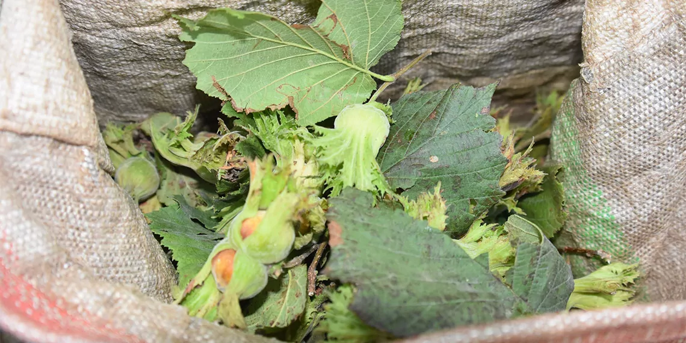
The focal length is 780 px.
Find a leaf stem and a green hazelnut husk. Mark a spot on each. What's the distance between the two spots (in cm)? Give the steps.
Leaf stem: pixel (398, 74), depth ≈ 36.7 cm
Green hazelnut husk: pixel (138, 177), depth ≈ 38.8 cm
Gap in the image plane ≈ 13.7 cm
Depth gap = 38.8 - 36.7 = 2.1 cm
Total distance = √(gap in the image plane² + depth gap²) = √(13.7² + 2.1²) = 13.9 cm
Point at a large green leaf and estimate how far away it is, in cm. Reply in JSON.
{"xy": [432, 273], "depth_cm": 32.1}
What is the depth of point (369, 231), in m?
0.32
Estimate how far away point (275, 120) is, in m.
0.35
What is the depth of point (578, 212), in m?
0.39
